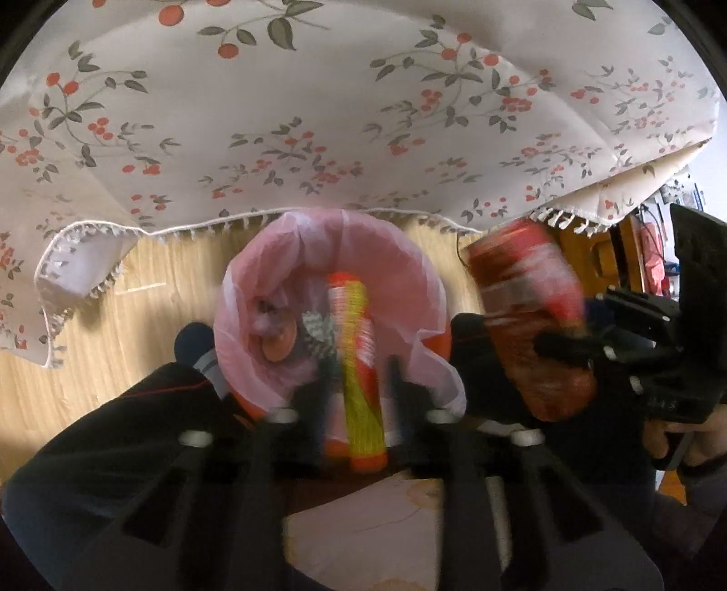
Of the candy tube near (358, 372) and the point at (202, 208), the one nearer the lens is the candy tube near (358, 372).
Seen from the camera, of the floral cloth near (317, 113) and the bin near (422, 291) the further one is the bin.
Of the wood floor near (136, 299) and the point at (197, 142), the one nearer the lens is the point at (197, 142).
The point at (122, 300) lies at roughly 0.43m from the camera.
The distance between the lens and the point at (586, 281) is 0.63m.
